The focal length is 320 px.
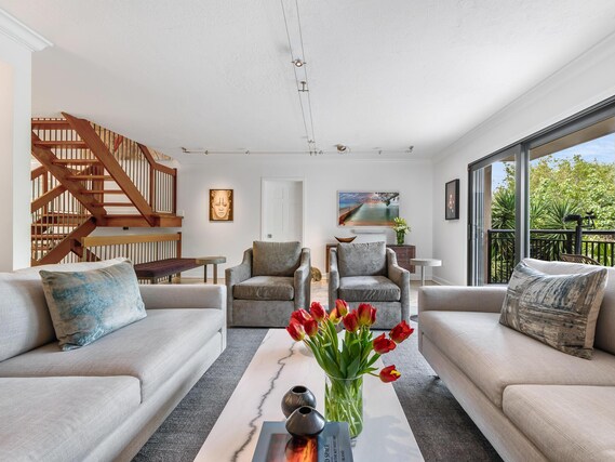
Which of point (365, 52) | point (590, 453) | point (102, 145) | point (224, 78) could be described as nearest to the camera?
point (590, 453)

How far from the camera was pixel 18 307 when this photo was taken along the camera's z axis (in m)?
1.54

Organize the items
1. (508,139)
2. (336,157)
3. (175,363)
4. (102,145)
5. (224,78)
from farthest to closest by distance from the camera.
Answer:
(336,157) > (102,145) > (508,139) > (224,78) > (175,363)

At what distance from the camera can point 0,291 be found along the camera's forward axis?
1.50 m

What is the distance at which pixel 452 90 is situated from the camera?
3.11 meters

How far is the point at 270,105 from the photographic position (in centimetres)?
365

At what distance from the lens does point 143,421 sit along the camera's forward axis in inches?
53.6

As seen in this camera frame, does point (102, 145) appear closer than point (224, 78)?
No

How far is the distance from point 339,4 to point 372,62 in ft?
2.38

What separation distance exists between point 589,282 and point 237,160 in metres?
5.85

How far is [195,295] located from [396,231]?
4559mm

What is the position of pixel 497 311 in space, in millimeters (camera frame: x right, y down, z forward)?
(1316, 553, 2152)

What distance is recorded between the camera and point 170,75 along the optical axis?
9.75ft

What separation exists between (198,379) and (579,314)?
6.78ft

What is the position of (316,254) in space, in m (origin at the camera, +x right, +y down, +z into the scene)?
(0.18, 0.48, 6.37)

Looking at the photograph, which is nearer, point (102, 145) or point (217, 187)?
point (102, 145)

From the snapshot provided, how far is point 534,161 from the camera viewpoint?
3.42 meters

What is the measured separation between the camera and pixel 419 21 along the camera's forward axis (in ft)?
6.94

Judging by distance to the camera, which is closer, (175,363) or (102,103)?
(175,363)

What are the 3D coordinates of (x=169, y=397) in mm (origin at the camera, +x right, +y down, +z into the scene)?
(-674, 814, 1587)

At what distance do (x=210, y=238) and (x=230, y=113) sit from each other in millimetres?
3240

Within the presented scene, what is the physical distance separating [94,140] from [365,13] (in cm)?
393

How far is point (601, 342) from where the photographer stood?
1.48 meters
